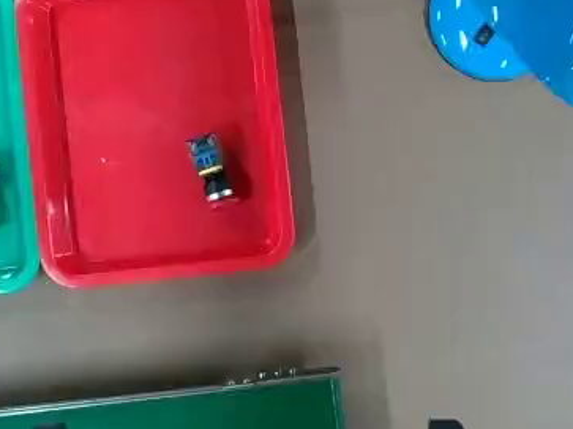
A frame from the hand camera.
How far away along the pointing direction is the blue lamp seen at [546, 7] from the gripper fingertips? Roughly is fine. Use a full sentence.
The along-axis distance from the fingertips to the blue lamp seen at [546, 7] works out to 21 centimetres.
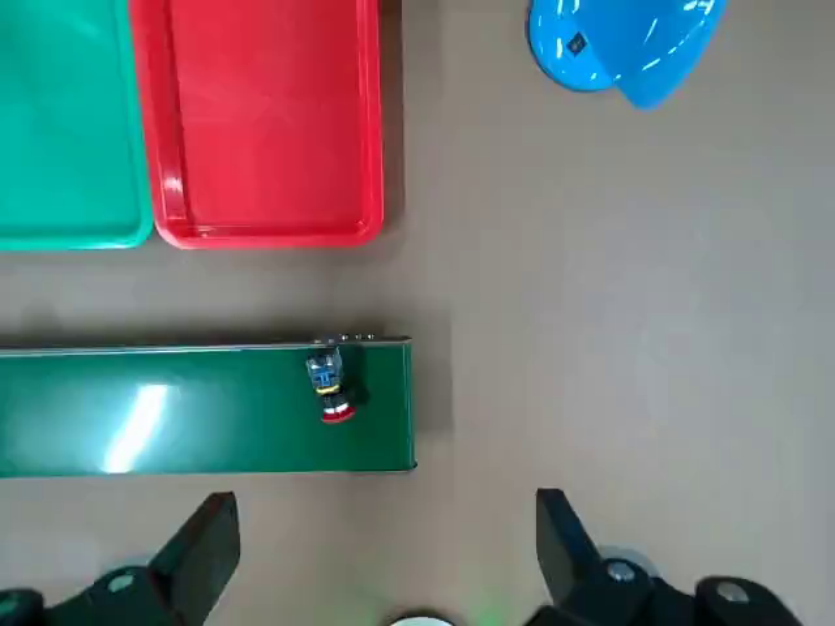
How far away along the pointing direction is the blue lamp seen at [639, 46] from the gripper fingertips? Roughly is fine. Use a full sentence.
The along-axis distance from the fingertips to the blue lamp seen at [639, 46] works out to 15 centimetres.
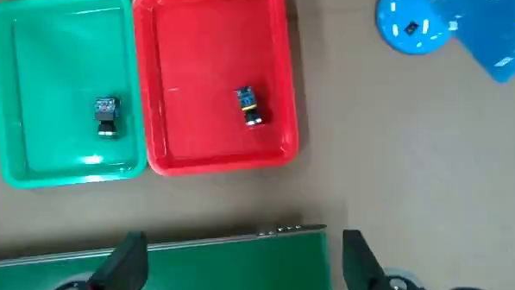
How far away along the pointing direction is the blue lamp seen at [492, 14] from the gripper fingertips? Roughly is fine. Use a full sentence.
The along-axis distance from the fingertips to the blue lamp seen at [492, 14] works out to 15 centimetres.
